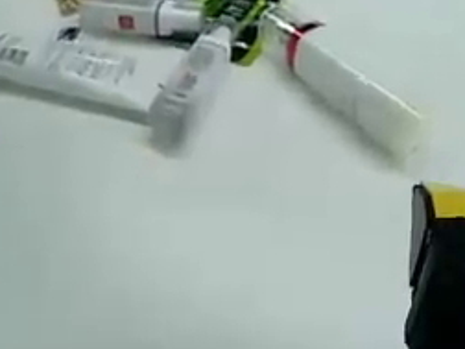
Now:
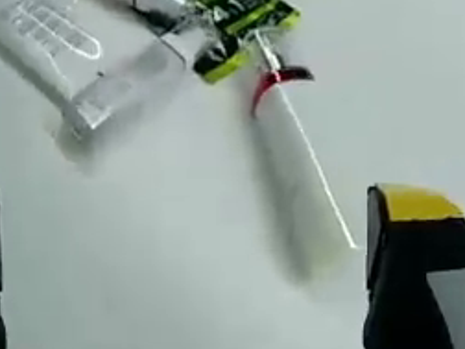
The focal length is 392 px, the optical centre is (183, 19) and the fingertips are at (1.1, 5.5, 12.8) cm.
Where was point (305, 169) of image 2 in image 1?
[356, 85]
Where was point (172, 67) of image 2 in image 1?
[218, 57]
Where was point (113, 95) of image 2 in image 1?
[186, 85]
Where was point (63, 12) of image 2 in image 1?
[103, 53]
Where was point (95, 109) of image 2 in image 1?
[181, 99]
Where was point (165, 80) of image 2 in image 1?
[216, 69]
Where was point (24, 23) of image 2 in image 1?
[78, 66]
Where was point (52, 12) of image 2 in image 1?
[93, 57]
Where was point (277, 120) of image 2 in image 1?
[316, 63]
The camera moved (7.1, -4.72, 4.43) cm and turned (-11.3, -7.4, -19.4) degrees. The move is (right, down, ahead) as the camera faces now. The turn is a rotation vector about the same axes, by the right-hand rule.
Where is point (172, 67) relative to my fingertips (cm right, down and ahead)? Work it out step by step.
In image 1: (218, 57)
Lens distortion: small
With the camera's turn undone = (218, 57) rotated by (11.3, 7.4, 19.4) degrees = (267, -1)
Disparity in x = 267 − 172 = 95 px
Pixels from centre = 267 − 183 = 84 px
Depth = (focal length × move right − pixels from centre × move ahead) ÷ disparity = (392 × 7.1 − 84 × 4.43) ÷ 95 = (2783.2 − 372.12) ÷ 95 = 2411.08 ÷ 95 = 25.4 cm
Right of the camera = (x − centre x) × depth ÷ focal length = (172 − 183) × 25.4 ÷ 392 = -0.7 cm
Down from the camera = (y − centre y) × depth ÷ focal length = (67 − 19) × 25.4 ÷ 392 = 3.1 cm
From the fingertips = (right, down, depth) − fingertips = (-0.7, 3.1, 25.4) − (1.1, 5.5, 12.8) = (-1.8, -2.4, 12.6) cm
Between the fingers? no
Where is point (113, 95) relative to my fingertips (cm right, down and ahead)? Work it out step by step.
In image 1: (186, 85)
Lens distortion: small
With the camera's turn undone = (186, 85) rotated by (11.3, 7.4, 19.4) degrees = (227, 14)
Disparity in x = 227 − 113 = 114 px
Pixels from centre = 227 − 183 = 44 px
Depth = (focal length × move right − pixels from centre × move ahead) ÷ disparity = (392 × 7.1 − 44 × 4.43) ÷ 114 = (2783.2 − 194.92) ÷ 114 = 2588.28 ÷ 114 = 22.7 cm
Right of the camera = (x − centre x) × depth ÷ focal length = (113 − 183) × 22.7 ÷ 392 = -4.1 cm
Down from the camera = (y − centre y) × depth ÷ focal length = (95 − 19) × 22.7 ÷ 392 = 4.4 cm
From the fingertips = (right, down, depth) − fingertips = (-4.1, 4.4, 22.7) − (1.1, 5.5, 12.8) = (-5.2, -1.1, 9.9) cm
Between the fingers? no
